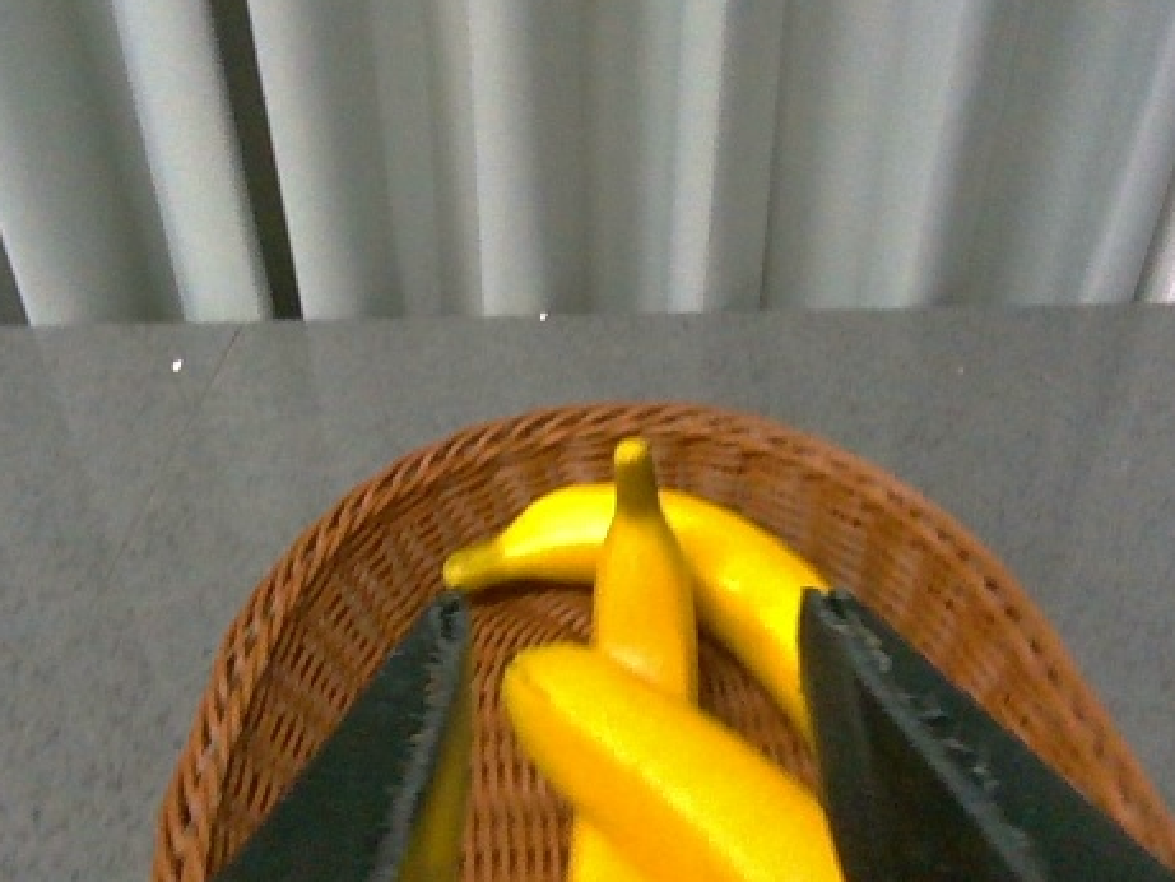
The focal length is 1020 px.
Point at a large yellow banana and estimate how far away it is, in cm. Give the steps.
Location: (727, 832)
Edges: (643, 872), (762, 757)
Size in the image = √((762 - 643)² + (872 - 757)²) = 165 px
Real size ≈ 4.2 cm
Depth = focal length · real size / size in the image = 1020 · 4.2 / 165 = 26.0 cm
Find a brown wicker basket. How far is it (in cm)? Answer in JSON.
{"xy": [307, 641], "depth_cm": 33.8}
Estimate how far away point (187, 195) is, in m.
0.60
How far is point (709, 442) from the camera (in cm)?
40.0
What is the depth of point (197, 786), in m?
0.28
